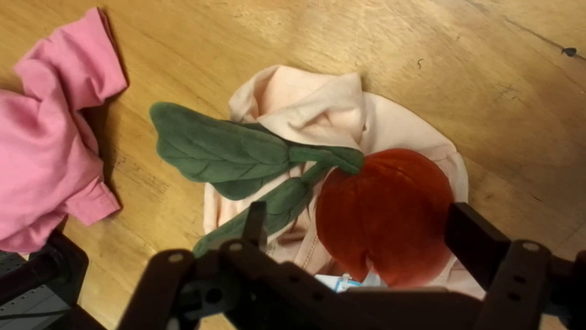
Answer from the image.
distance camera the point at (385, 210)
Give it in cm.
16.4
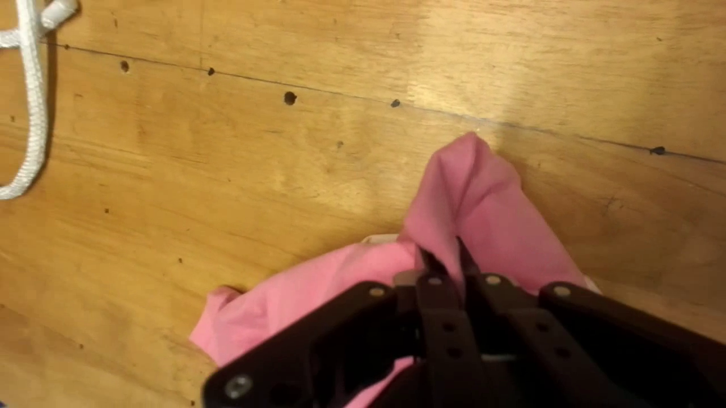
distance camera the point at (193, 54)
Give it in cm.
31.5
